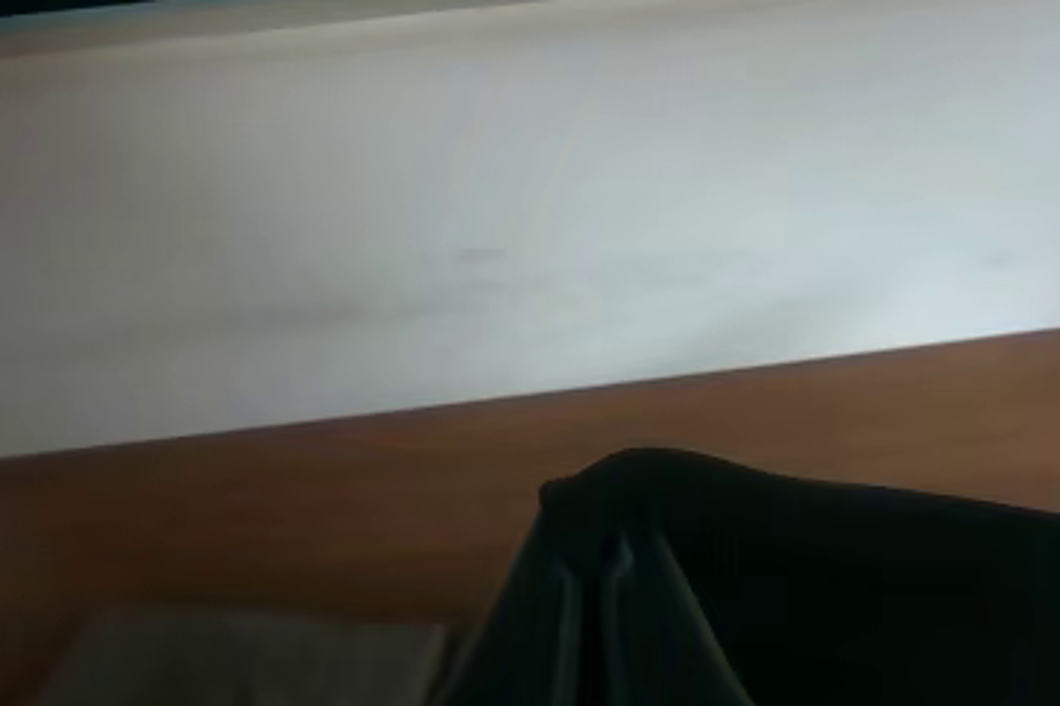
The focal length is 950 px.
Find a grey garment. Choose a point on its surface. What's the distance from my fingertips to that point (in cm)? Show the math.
Where the fingertips would meet: pixel (593, 552), depth ~ 9.5 cm
Grey garment: pixel (174, 672), depth ~ 62.4 cm
Ahead = object depth - fingertip depth = 62.4 - 9.5 = 52.9 cm
Right of the fingertips ~ -28.3 cm
Down from the fingertips ~ 26.8 cm
Total distance = sqrt(ahead**2 + right**2 + down**2) = sqrt(52.9**2 + (-28.3)**2 + 26.8**2) = 65.7 cm
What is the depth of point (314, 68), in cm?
63.8
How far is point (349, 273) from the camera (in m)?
0.752
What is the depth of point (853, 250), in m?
0.801
